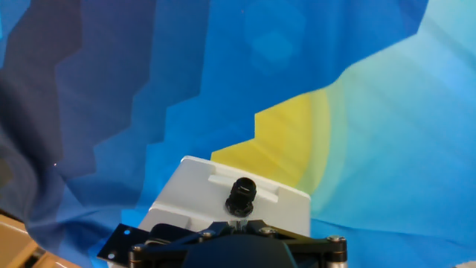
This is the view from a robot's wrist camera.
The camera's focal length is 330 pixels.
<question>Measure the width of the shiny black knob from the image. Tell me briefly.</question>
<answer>Around 2.6 cm, I'd say.</answer>
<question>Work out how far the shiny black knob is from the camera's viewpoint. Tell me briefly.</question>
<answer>Somewhere near 34.8 cm.</answer>
